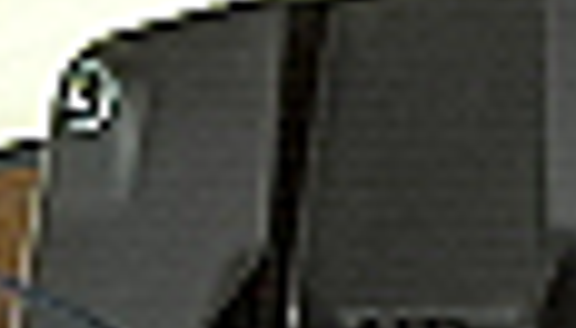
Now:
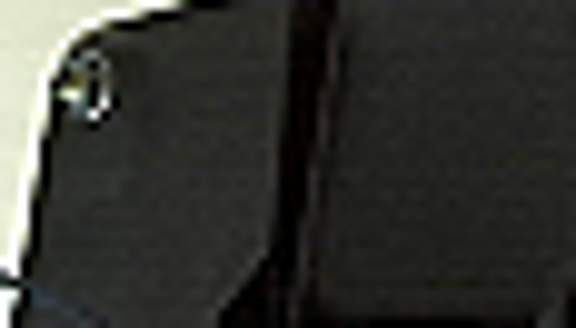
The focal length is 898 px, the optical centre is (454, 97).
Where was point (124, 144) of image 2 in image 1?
[123, 153]
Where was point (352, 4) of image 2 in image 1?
[342, 14]
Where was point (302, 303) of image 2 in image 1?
[298, 304]
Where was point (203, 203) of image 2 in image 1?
[200, 209]
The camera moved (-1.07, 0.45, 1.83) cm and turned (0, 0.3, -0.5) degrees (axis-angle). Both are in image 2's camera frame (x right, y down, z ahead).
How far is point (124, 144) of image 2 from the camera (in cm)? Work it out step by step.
Same point in image 1: (123, 153)
Lens distortion: small
Without the rotation = (123, 153) rotated by (0, -0.3, 0.5) degrees = (117, 150)
Shift in x = 117 - 124 = -7 px, too small to triangulate
Estimated depth ≈ 63.3 cm
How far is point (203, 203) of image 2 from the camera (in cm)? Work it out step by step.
Same point in image 1: (200, 209)
Lens distortion: small
Without the rotation = (200, 209) rotated by (0, -0.3, 0.5) degrees = (194, 207)
Shift in x = 194 - 203 = -9 px, too small to triangulate
Estimated depth ≈ 58.4 cm
